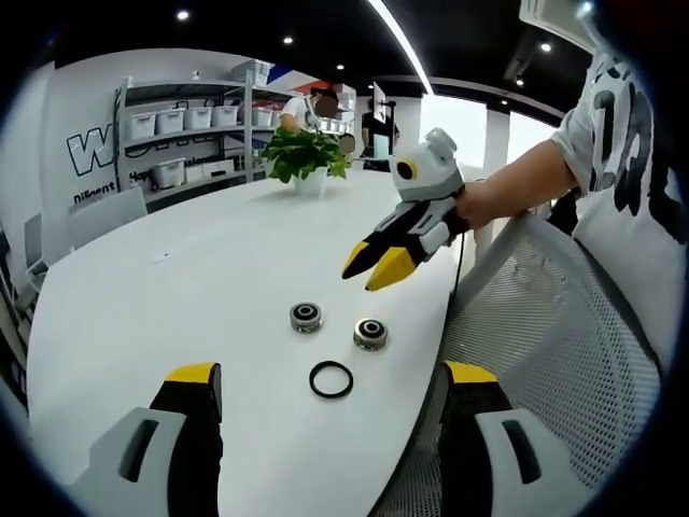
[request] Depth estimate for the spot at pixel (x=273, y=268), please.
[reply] 41.4 cm.
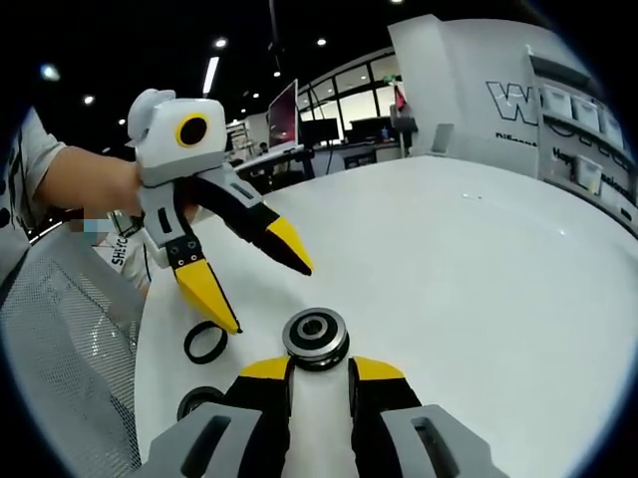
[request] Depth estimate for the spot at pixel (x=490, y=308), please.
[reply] 12.9 cm.
